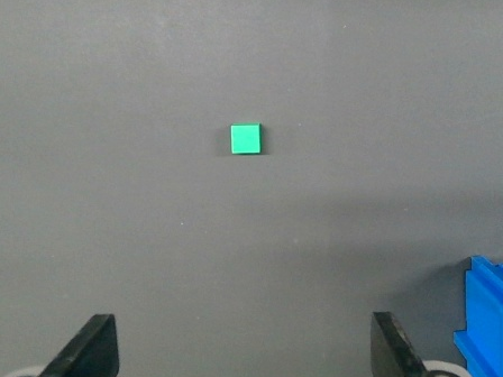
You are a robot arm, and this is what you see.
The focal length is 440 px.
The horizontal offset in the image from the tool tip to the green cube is 3 cm to the left.
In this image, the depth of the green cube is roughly 57 cm.
